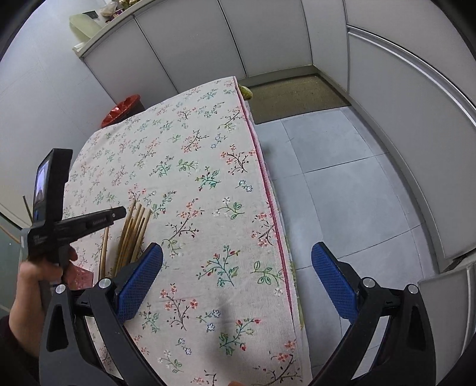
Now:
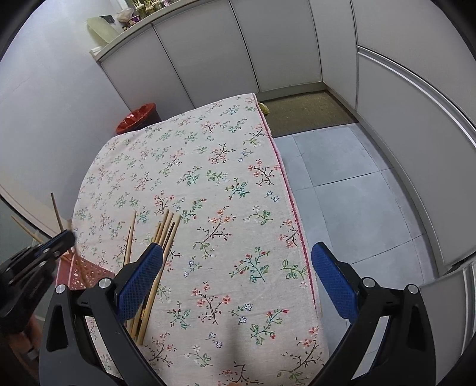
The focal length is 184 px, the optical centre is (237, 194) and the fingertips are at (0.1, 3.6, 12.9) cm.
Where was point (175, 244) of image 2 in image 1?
[145, 242]
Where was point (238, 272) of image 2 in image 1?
[205, 274]
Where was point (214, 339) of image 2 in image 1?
[183, 345]
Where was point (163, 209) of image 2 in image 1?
[135, 204]
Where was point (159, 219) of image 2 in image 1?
[131, 214]
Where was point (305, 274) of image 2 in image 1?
[281, 279]
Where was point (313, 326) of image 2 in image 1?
[289, 339]
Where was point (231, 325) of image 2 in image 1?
[200, 332]
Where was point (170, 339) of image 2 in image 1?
[142, 342]
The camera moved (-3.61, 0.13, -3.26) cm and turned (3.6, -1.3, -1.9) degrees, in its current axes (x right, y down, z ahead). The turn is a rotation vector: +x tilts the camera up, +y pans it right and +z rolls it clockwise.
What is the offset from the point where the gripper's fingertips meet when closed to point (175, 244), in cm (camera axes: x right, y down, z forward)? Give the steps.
Same point in image 1: (145, 242)
Lens distortion: too large to triangulate
Estimated depth ≈ 27.4 cm
Right of the camera ≈ -9.9 cm
Down from the camera ≈ 8.1 cm
From the fingertips = (right, down, depth) - fingertips = (-9.9, 8.1, 27.4) - (0.1, 3.6, 12.9) = (-10.0, 4.5, 14.5) cm
Would closing now pinch that exact spot? no
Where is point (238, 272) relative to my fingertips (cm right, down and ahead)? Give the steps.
Same point in image 1: (205, 274)
Lens distortion: too large to triangulate
Estimated depth ≈ 22.0 cm
Right of the camera ≈ 0.0 cm
Down from the camera ≈ 10.0 cm
From the fingertips = (right, down, depth) - fingertips = (0.0, 10.0, 22.0) - (0.1, 3.6, 12.9) = (-0.1, 6.4, 9.1) cm
Would closing now pinch that exact spot? no
